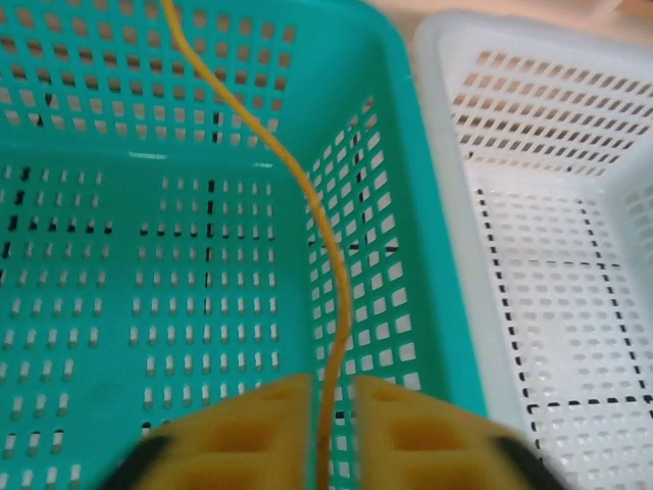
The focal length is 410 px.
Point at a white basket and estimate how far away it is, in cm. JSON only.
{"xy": [543, 157], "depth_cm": 30.7}
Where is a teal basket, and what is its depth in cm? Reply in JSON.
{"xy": [166, 280], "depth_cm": 21.9}
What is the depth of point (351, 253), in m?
0.195
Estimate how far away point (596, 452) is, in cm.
24.7
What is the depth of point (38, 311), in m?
0.196
